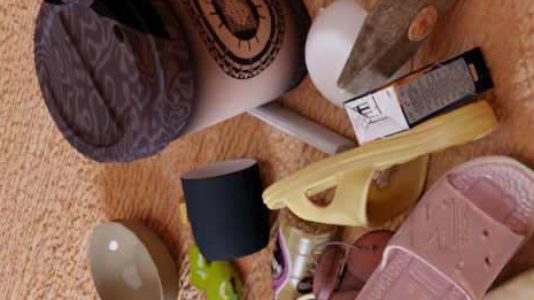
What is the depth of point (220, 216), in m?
1.123
